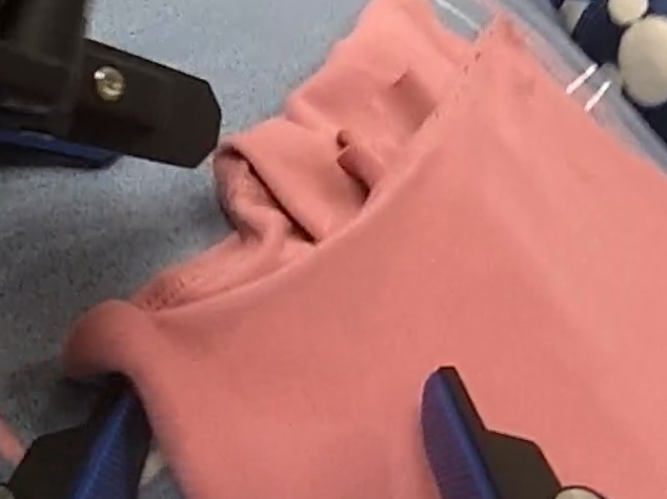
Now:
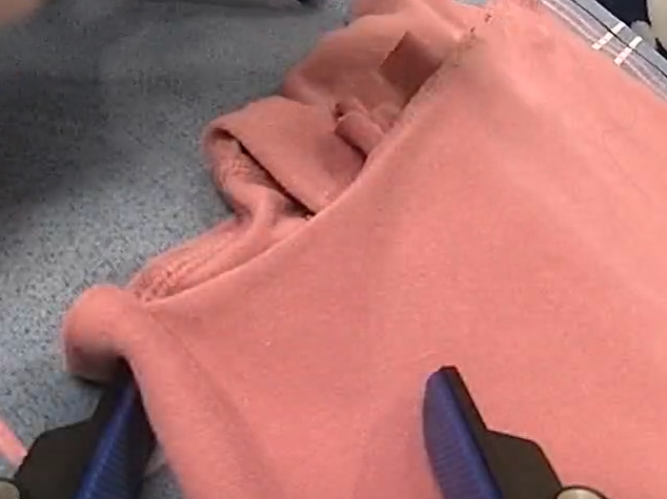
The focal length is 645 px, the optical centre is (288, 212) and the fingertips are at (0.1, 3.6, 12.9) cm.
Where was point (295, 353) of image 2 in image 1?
[295, 372]
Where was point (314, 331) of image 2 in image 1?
[314, 351]
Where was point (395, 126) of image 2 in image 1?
[396, 161]
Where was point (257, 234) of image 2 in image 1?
[266, 256]
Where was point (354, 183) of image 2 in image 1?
[359, 214]
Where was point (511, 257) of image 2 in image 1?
[491, 291]
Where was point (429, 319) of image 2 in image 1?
[418, 345]
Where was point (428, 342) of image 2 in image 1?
[416, 367]
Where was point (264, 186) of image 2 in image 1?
[271, 208]
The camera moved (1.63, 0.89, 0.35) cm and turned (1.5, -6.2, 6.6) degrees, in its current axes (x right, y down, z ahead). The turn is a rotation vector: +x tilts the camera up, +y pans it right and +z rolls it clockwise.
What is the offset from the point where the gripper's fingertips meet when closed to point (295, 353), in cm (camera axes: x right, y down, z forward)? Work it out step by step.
Match in image 1: (295, 372)
Lens distortion: small
With the camera's turn undone = (295, 372) rotated by (-1.5, 6.2, -6.6) degrees = (385, 386)
Disparity in x = 385 - 295 = 90 px
Pixels from centre = 385 - 288 = 97 px
Depth = (focal length · move right - pixels from centre · move ahead) / disparity = (645 · 1.63 - 97 · 0.35) / 90 = (1051.35 - 33.95) / 90 = 1017.4 / 90 = 11.3 cm
Right of the camera = (x - centre x) · depth / focal length = (295 - 288) · 11.3 / 645 = 0.1 cm
Down from the camera = (y - centre y) · depth / focal length = (353 - 212) · 11.3 / 645 = 2.5 cm
From the fingertips = (right, down, depth) - fingertips = (0.1, 2.5, 11.3) - (0.1, 3.6, 12.9) = (0.0, -1.1, -1.6) cm
Would closing now pinch that exact spot? maybe
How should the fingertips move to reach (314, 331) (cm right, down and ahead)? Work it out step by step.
Match in image 1: (314, 351)
Lens distortion: small
With the camera's turn undone = (314, 351) rotated by (-1.5, 6.2, -6.6) degrees = (402, 362)
Disparity in x = 402 - 314 = 88 px
Pixels from centre = 402 - 288 = 114 px
Depth = (focal length · move right - pixels from centre · move ahead) / disparity = (645 · 1.63 - 114 · 0.35) / 88 = (1051.35 - 39.9) / 88 = 1011.45 / 88 = 11.5 cm
Right of the camera = (x - centre x) · depth / focal length = (314 - 288) · 11.5 / 645 = 0.5 cm
Down from the camera = (y - centre y) · depth / focal length = (331 - 212) · 11.5 / 645 = 2.1 cm
From the fingertips = (right, down, depth) - fingertips = (0.5, 2.1, 11.5) - (0.1, 3.6, 12.9) = (0.4, -1.5, -1.4) cm
Would closing now pinch that exact spot? no
